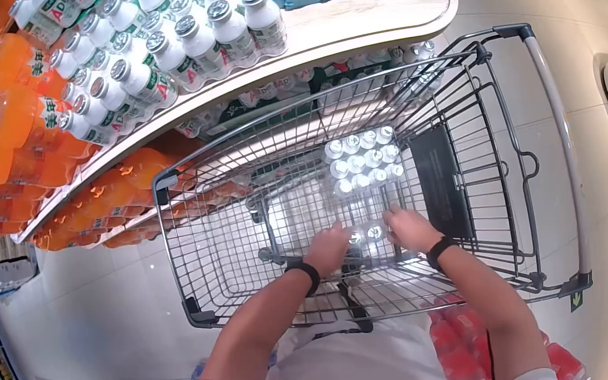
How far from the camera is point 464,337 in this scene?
870 millimetres

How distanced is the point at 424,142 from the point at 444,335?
32.35 inches

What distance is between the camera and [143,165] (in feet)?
1.987

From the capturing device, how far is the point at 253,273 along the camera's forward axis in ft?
2.647

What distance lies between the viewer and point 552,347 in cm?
48.4

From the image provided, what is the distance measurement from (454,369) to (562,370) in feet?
1.257

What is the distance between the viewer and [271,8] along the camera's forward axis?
1.045 feet

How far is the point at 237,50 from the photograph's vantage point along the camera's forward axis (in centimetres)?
36.5

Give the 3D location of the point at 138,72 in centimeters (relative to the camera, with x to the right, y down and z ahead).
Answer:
(-25.2, -17.8, 33.3)

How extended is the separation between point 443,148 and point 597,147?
1.501 metres

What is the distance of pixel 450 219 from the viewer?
0.570 m

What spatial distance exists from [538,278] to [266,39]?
0.603m

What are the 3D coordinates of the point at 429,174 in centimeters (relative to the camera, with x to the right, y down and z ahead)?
(29.9, -4.1, 61.7)

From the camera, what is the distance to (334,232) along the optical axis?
54.9cm

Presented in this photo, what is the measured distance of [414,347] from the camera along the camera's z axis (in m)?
0.335

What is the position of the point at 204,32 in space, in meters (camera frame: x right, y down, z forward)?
(-0.146, -0.219, 0.324)
